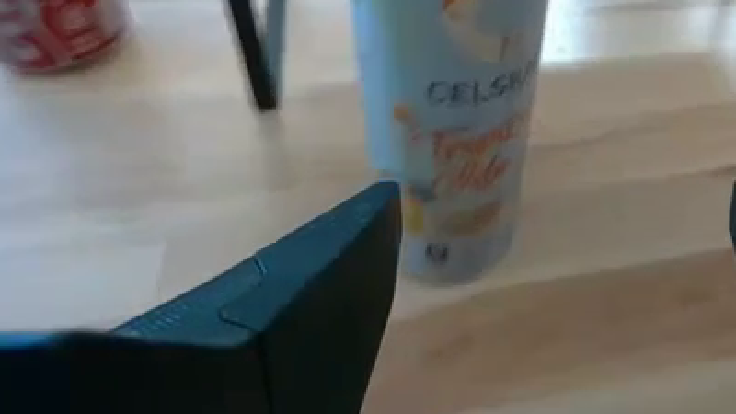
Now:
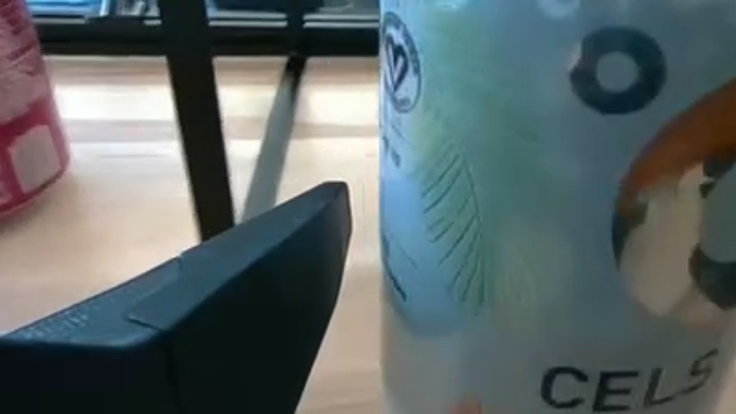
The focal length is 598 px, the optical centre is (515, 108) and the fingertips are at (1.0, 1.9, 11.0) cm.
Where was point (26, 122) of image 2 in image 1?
out of view
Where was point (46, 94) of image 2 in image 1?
out of view
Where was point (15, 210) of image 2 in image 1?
[101, 52]
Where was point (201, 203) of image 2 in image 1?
[241, 42]
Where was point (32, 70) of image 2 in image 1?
out of view
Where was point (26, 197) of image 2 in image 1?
[107, 43]
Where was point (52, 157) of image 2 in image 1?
[119, 12]
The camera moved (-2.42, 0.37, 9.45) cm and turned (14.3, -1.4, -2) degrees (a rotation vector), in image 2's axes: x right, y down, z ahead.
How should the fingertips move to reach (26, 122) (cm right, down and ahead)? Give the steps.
Match in image 1: out of view, so can't triangulate
Depth by eye ≈ 21.1 cm
Right of the camera ≈ -17.5 cm
Down from the camera ≈ 0.5 cm
From the fingertips = (right, down, depth) - fingertips = (-17.5, 0.5, 21.1) - (1.0, 1.9, 11.0) = (-18.5, -1.4, 10.1) cm
Between the fingers? no
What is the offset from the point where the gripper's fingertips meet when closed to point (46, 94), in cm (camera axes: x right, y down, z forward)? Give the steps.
Match in image 1: out of view, so can't triangulate
Depth by eye ≈ 22.3 cm
Right of the camera ≈ -17.7 cm
Down from the camera ≈ -0.5 cm
From the fingertips = (right, down, depth) - fingertips = (-17.7, -0.5, 22.3) - (1.0, 1.9, 11.0) = (-18.7, -2.4, 11.3) cm
Between the fingers? no
